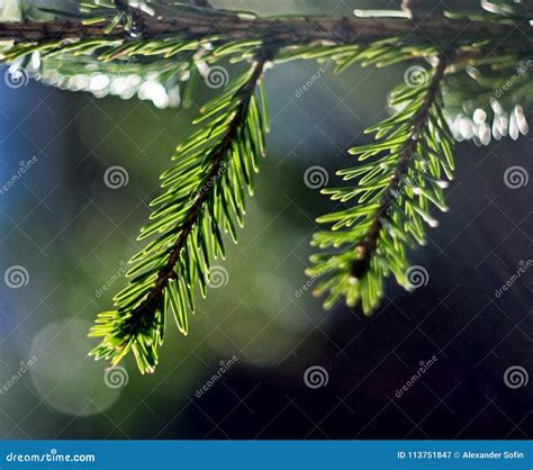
Operator: Give me the range from the camera to the thin side branch seen at <397, 175>.
A: 5.4 in B: 11.6 in
Robot: B
